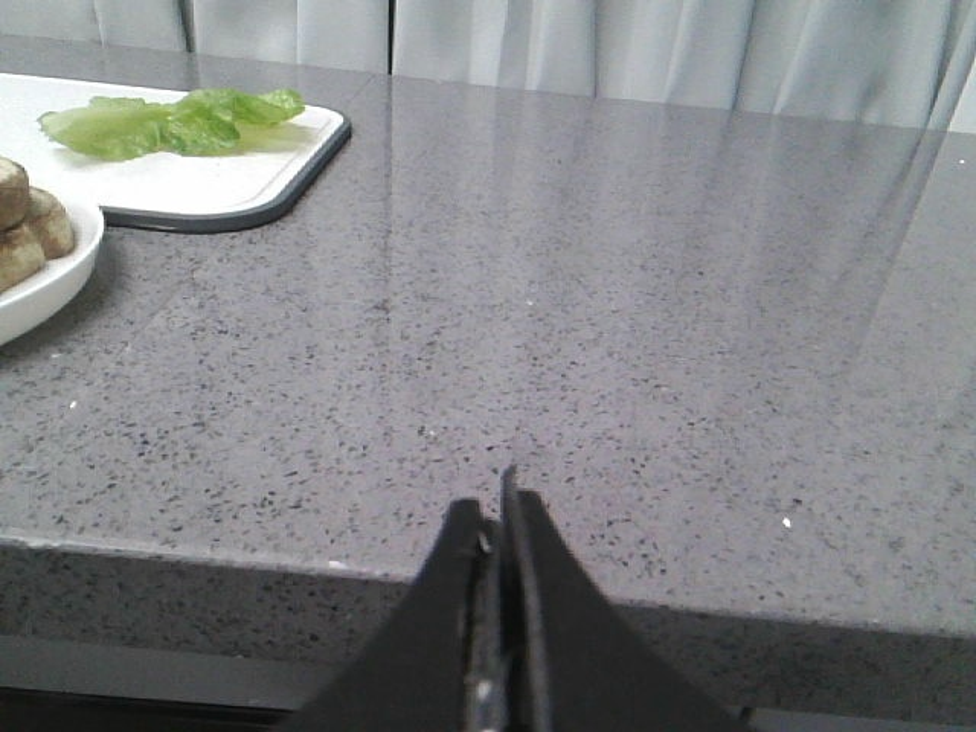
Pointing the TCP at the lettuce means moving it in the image up.
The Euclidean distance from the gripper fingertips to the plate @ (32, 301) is 22 centimetres.
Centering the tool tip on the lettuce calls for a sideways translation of 21 centimetres to the left.
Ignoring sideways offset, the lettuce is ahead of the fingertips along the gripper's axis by 35 centimetres.
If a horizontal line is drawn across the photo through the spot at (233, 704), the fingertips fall above it.
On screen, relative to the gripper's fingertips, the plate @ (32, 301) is higher.
